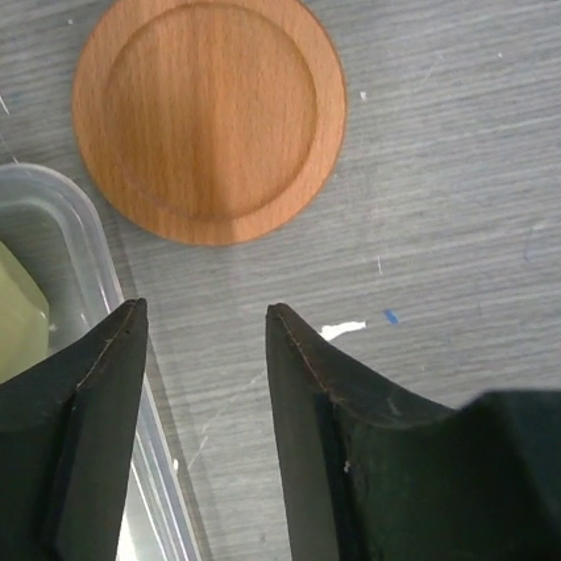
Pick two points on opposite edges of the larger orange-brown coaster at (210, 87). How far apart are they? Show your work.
Real span ≈ 8.8 cm
Edge pixels: (73, 105), (345, 105)
Apparent span = 345 − 73 = 272 px
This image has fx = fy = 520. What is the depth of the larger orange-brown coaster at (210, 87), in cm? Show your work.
Depth = focal length × real span / apparent span = 520 × 8.8 / 272 = 16.8 cm
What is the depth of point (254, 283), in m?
0.197
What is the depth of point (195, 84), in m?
0.166
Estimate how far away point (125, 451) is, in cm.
11.5
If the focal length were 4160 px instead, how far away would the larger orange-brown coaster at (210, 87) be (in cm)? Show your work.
Depth = focal length × real span / apparent span = 4160 × 8.8 / 272 = 134.6 cm
